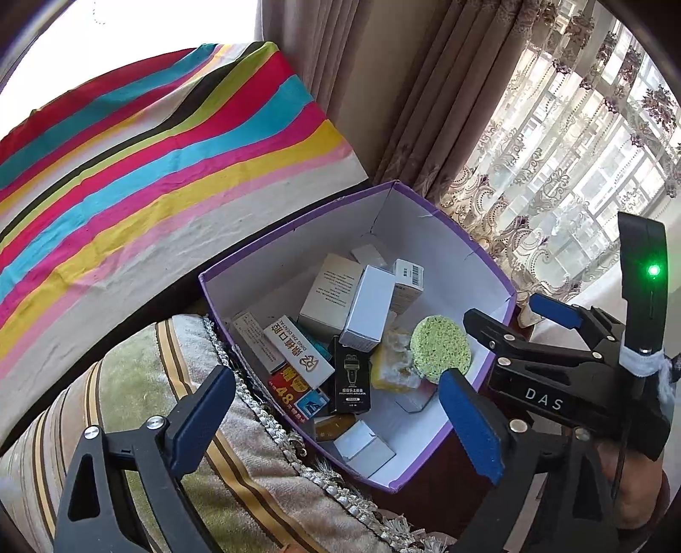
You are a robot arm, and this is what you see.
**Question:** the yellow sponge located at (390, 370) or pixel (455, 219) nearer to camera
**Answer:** That's the yellow sponge located at (390, 370).

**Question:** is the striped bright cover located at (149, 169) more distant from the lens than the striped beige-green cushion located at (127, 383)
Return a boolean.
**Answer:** true

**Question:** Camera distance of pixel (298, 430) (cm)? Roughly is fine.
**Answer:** Somewhere near 16 cm.

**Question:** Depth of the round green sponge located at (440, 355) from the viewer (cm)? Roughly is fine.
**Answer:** Around 26 cm.

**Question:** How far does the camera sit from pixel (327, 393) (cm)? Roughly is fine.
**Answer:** About 27 cm from the camera.

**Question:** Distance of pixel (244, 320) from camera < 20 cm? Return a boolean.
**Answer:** false

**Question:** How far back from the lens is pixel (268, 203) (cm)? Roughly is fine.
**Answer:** 28 cm.

